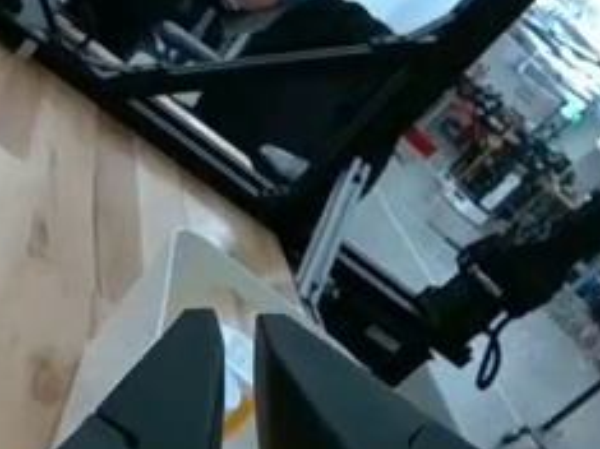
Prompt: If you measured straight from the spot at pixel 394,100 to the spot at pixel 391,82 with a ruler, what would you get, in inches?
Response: The distance is about 0.7 inches.

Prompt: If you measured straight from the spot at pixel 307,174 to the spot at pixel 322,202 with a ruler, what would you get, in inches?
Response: The distance is about 1.3 inches.

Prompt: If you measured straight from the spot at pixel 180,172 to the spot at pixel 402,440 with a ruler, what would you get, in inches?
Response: The distance is about 29.2 inches.

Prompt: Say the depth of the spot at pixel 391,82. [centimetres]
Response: Somewhere near 83.3 centimetres.

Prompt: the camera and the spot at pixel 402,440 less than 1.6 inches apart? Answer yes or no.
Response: No.

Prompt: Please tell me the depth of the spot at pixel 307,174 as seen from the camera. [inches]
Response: Maybe 33.8 inches.

